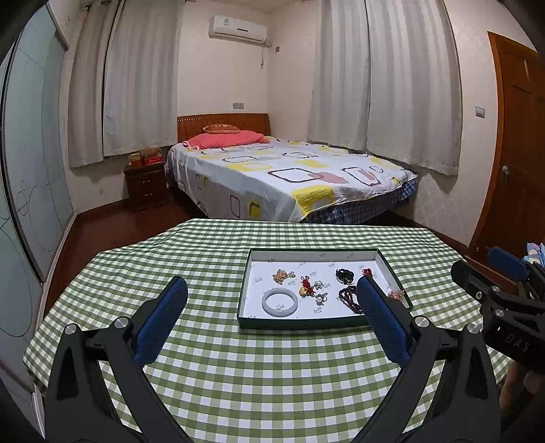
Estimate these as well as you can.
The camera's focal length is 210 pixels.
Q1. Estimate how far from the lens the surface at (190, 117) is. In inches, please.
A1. Roughly 88 in from the viewpoint.

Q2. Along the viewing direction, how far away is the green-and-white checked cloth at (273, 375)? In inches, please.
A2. I'd say 10 in.

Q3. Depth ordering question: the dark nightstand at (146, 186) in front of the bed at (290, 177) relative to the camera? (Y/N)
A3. N

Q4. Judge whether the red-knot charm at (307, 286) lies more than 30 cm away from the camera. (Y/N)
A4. Y

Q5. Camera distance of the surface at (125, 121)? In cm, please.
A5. 168 cm.

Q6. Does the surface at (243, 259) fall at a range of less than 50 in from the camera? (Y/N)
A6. Y

